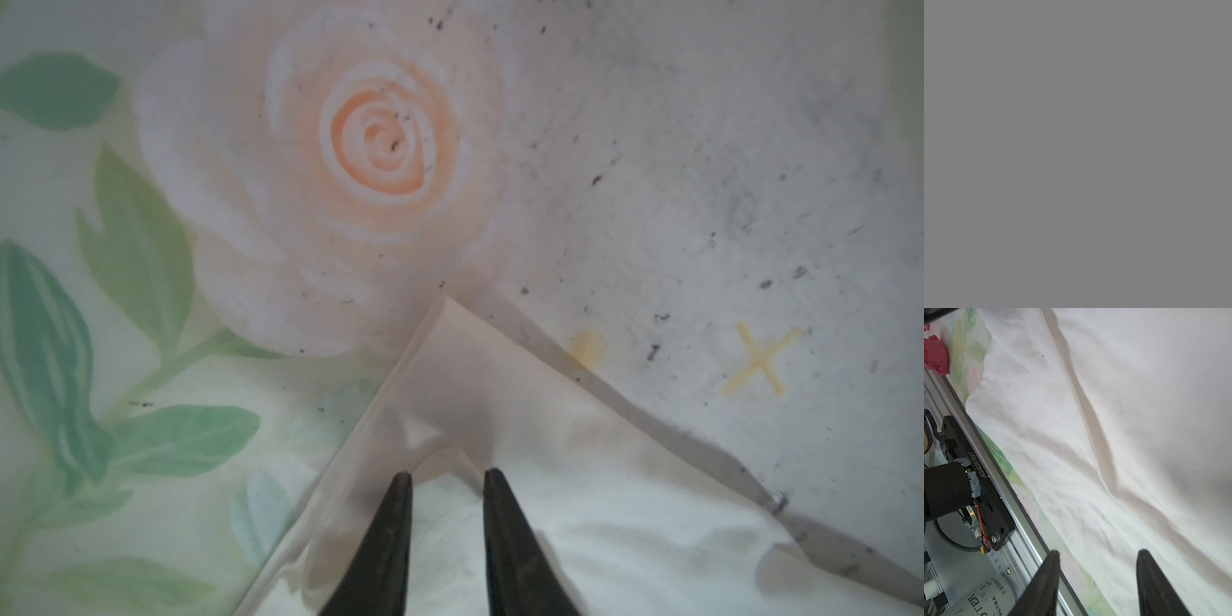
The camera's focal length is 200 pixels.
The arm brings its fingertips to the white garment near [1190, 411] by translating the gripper 56 millimeters to the right, 50 millimeters up and 53 millimeters forward.
